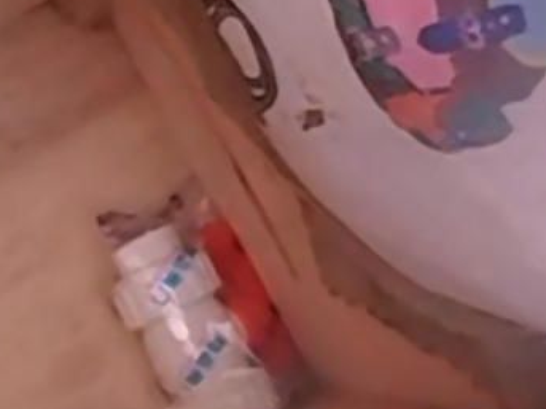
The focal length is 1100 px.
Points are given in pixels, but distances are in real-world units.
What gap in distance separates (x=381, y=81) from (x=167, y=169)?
0.34 m

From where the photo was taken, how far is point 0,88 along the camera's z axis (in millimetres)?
563

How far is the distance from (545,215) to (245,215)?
1.009 feet

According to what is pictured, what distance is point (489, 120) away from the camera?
22.0 centimetres

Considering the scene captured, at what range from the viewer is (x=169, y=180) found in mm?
569

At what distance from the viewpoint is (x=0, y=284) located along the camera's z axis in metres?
0.55

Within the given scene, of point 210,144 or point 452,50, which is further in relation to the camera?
point 210,144

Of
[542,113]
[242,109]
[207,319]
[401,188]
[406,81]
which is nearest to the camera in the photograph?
[542,113]

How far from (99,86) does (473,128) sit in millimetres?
377

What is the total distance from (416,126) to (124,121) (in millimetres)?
355

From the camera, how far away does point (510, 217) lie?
0.24m

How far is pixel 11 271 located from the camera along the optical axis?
550 millimetres

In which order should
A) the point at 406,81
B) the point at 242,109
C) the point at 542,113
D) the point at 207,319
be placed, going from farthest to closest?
the point at 207,319, the point at 242,109, the point at 406,81, the point at 542,113

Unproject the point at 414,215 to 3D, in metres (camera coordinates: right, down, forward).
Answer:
(0.033, 0.003, 0.261)

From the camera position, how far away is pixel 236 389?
515mm

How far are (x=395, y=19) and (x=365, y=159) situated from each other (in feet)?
0.14

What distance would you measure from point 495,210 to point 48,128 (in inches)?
14.52

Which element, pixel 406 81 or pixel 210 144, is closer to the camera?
pixel 406 81

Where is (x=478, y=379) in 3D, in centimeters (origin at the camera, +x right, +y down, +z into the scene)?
(6.3, 5.4, 34.5)

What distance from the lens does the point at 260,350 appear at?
549 mm

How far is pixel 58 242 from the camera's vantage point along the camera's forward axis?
0.56 meters

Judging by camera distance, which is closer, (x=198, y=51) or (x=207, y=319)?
(x=198, y=51)

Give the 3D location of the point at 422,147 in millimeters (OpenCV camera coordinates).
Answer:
(32, -12, 239)
